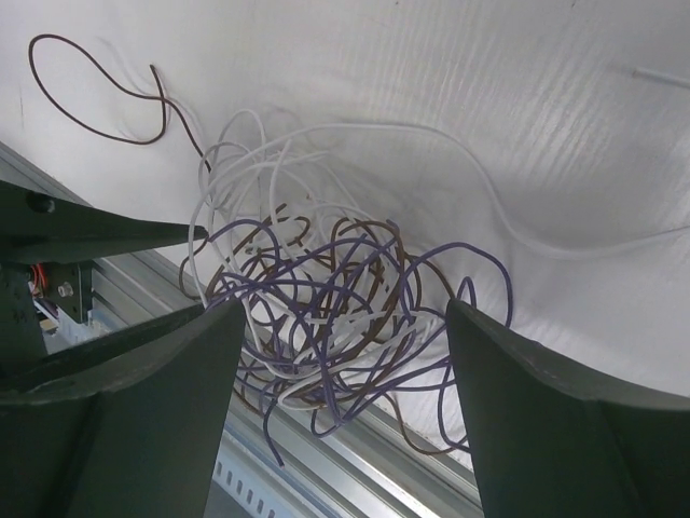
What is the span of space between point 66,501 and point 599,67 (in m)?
0.17

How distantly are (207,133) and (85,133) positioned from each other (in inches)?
5.04

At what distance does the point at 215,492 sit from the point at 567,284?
31.9cm

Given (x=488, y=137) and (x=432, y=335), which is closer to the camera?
(x=488, y=137)

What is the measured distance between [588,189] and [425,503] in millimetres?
181

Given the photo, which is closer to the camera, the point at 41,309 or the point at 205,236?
the point at 205,236

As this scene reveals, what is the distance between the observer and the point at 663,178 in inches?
5.19

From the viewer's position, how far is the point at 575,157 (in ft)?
0.47

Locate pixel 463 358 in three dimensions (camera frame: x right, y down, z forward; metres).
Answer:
(0.037, 0.030, 0.129)

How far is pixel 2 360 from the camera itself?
149 mm

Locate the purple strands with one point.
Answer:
[325, 313]

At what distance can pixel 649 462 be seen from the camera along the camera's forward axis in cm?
5.2

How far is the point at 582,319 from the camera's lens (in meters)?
0.16

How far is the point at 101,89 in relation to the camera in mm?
272

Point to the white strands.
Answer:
(372, 126)

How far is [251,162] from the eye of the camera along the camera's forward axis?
22.1 cm

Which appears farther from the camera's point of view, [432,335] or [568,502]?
[432,335]

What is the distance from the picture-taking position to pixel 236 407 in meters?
0.29

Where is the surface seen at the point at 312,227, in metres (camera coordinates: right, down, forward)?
(-0.016, -0.017, 0.210)
